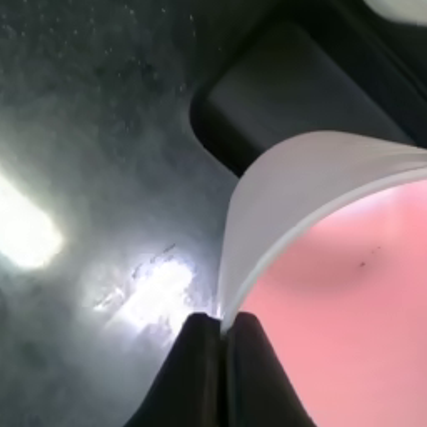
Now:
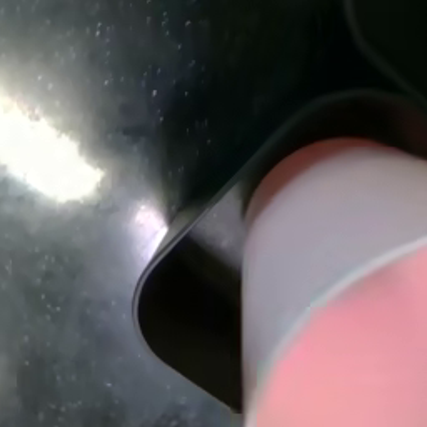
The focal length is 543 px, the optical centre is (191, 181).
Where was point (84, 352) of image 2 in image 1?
[135, 192]
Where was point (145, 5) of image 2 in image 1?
out of view
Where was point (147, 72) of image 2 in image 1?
[184, 8]
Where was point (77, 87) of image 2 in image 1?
[144, 15]
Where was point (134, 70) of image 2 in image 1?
[177, 7]
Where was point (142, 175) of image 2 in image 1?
[179, 70]
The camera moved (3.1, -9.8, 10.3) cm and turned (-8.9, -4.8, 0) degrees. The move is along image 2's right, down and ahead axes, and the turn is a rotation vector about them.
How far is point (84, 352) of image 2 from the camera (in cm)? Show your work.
Same point in image 1: (135, 192)
Lens distortion: small
Corrected for the turn = (135, 192) rotated by (8.9, 4.8, 0) degrees = (180, 107)
Parallax in y = 107 - 352 = -245 px
Pixels from centre = 107 - 181 = -74 px
Depth = (focal length * move down - pixels from centre * move ahead) / parallax = (543 * (-9.8) - (-74) * 10.3) / (-245) = (-5321.4 - (-762.2)) / (-245) = -4559.2 / (-245) = 18.6 cm
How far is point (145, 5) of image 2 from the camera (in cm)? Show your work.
Same point in image 1: out of view, so can't triangulate
Depth by eye ~ 15.0 cm
